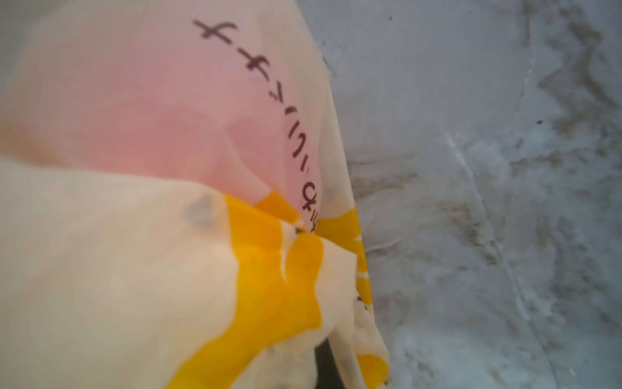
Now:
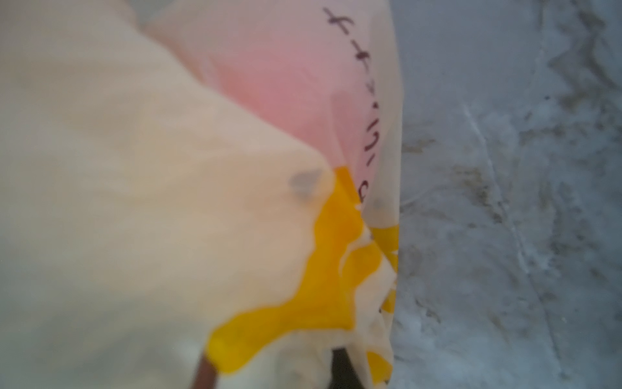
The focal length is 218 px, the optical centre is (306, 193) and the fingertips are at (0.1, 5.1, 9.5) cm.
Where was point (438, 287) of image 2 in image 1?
[429, 336]
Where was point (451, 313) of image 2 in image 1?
[445, 366]
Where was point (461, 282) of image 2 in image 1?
[455, 331]
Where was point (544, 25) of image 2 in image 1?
[532, 40]
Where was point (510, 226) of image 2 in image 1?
[506, 268]
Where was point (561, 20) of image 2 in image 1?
[550, 34]
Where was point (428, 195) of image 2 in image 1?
[412, 235]
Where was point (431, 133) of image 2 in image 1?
[413, 167]
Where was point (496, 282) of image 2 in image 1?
[493, 330]
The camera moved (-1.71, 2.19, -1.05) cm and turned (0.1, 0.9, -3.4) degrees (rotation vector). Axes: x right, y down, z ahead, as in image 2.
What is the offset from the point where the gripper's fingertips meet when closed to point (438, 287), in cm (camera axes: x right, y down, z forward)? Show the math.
Same point in image 1: (429, 336)
Lens distortion: small
With the camera's turn undone = (429, 336) rotated by (-0.1, -0.9, 3.4) degrees = (416, 342)
Parallax in y = 342 − 287 = 55 px
Pixels from centre = 342 − 193 = 149 px
Depth = (focal length × move down − pixels from centre × move ahead) ÷ parallax = (218 × 2.19 − 149 × (-1.05)) ÷ 55 = (477.42 − (-156.45)) ÷ 55 = 633.87 ÷ 55 = 11.5 cm
Right of the camera ≈ 7.0 cm
Down from the camera ≈ 4.6 cm
Offset = (right, down, depth) − fingertips = (7.0, 4.6, 11.5) − (0.1, 5.1, 9.5) = (6.9, -0.5, 2.0) cm
Between the fingers? no
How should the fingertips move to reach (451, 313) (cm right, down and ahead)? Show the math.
Same point in image 1: (445, 366)
Lens distortion: small
With the camera's turn undone = (445, 366) rotated by (-0.1, -0.9, 3.4) degrees = (430, 373)
Parallax in y = 373 − 313 = 60 px
Pixels from centre = 373 − 193 = 180 px
Depth = (focal length × move down − pixels from centre × move ahead) ÷ parallax = (218 × 2.19 − 180 × (-1.05)) ÷ 60 = (477.42 − (-189)) ÷ 60 = 666.42 ÷ 60 = 11.1 cm
Right of the camera ≈ 7.4 cm
Down from the camera ≈ 5.7 cm
Offset = (right, down, depth) − fingertips = (7.4, 5.7, 11.1) − (0.1, 5.1, 9.5) = (7.3, 0.6, 1.6) cm
Between the fingers? no
